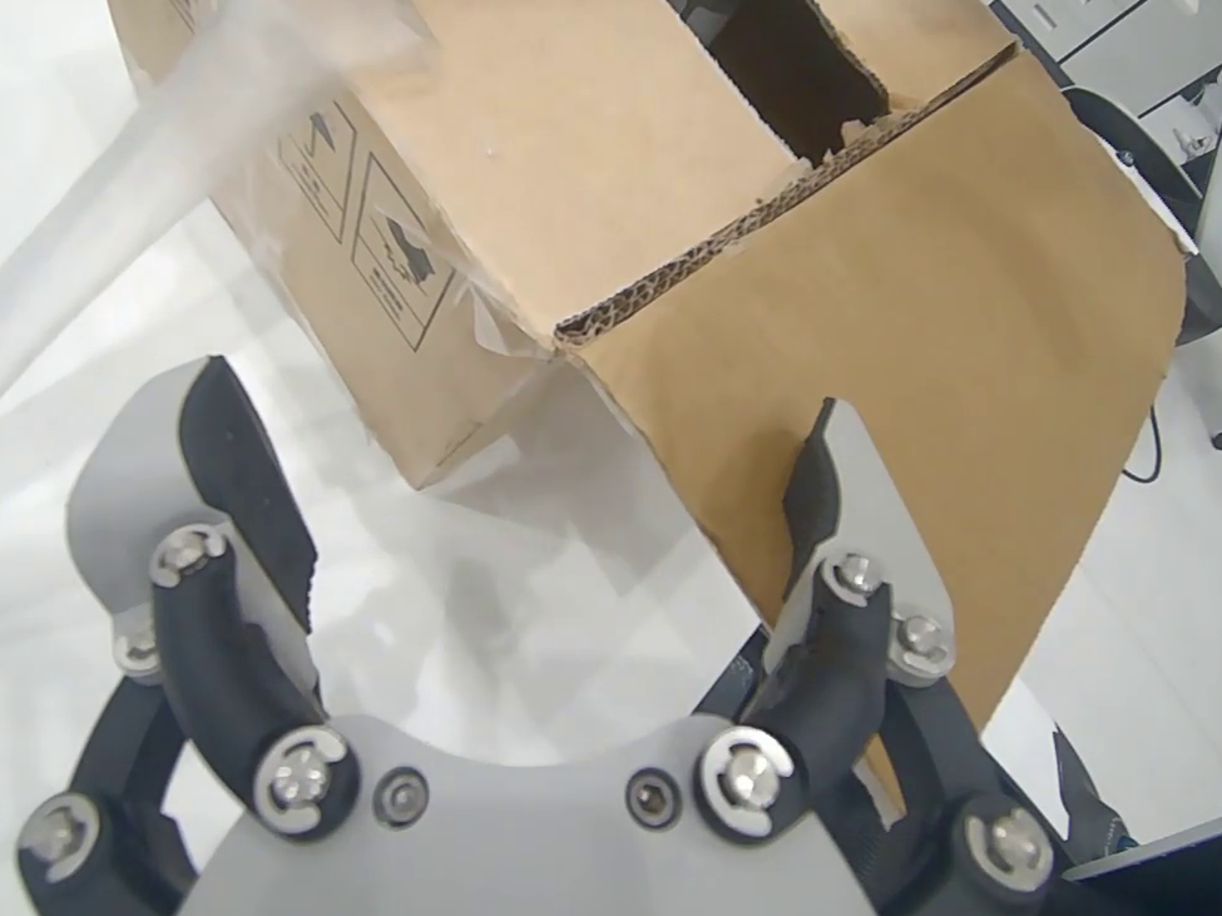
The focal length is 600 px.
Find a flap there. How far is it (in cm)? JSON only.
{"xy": [980, 286], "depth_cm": 16.7}
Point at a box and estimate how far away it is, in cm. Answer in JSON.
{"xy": [857, 198], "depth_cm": 16.4}
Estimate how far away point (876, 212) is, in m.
0.164
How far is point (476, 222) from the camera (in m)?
0.124
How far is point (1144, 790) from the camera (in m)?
1.158
